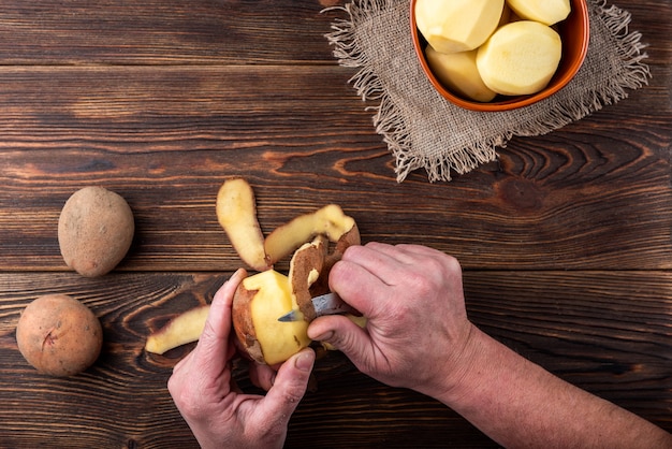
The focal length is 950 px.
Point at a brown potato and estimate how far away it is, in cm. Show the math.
Location: (95, 231)
Opposite edges: (87, 276), (102, 187)
Span in pixels = √((102 - 87)² + (276 - 187)²) = 90 px
True span ≈ 7.0 cm
Distance from the camera = focal length × true span / span in pixels = 950 × 7.0 / 90 = 73.9 cm
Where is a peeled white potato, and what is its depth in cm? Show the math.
Location: (520, 58)
Opposite edges: (481, 76), (559, 39)
Span in pixels = √((559 - 481)² + (76 - 39)²) = 86 px
True span ≈ 6.4 cm
Distance from the camera = focal length × true span / span in pixels = 950 × 6.4 / 86 = 70.7 cm
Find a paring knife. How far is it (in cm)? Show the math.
Location: (322, 307)
Opposite edges: (278, 318), (346, 303)
Span in pixels = √((346 - 278)² + (318 - 303)²) = 70 px
True span ≈ 4.9 cm
Distance from the camera = focal length × true span / span in pixels = 950 × 4.9 / 70 = 66.5 cm
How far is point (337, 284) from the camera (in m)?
0.66
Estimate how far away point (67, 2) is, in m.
0.78
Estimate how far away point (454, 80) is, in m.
0.73
